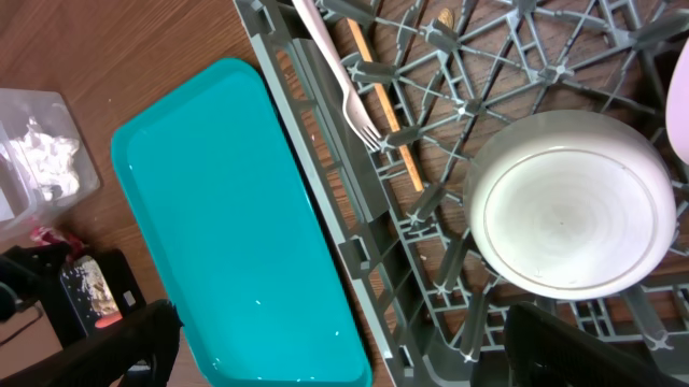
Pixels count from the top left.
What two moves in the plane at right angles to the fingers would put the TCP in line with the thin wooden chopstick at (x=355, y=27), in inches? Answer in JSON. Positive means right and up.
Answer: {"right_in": 0.4, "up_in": 3.0}
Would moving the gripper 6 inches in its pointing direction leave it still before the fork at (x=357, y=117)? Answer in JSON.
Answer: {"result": true}
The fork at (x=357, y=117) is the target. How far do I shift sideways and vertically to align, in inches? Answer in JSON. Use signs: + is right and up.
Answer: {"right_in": 0.5, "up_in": 0.2}
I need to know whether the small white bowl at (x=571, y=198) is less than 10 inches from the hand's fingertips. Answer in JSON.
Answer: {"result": true}
